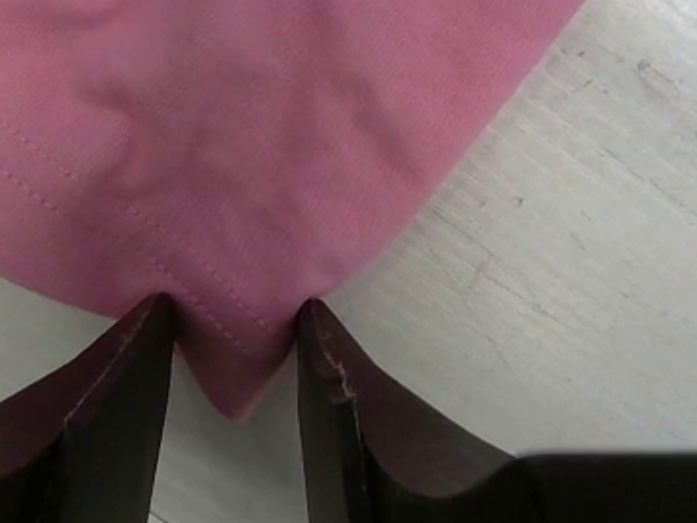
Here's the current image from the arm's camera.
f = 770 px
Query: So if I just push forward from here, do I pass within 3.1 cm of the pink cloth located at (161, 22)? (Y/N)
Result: N.
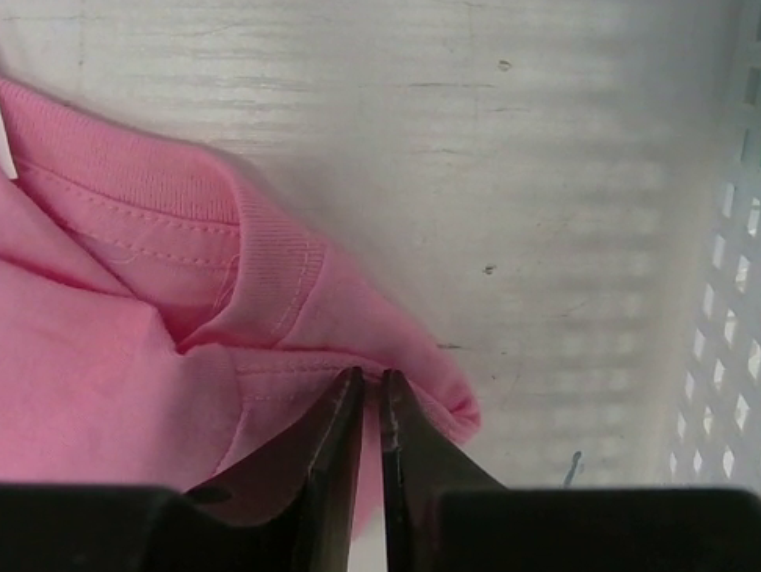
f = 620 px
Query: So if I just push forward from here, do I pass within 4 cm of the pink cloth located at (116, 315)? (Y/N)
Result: N.
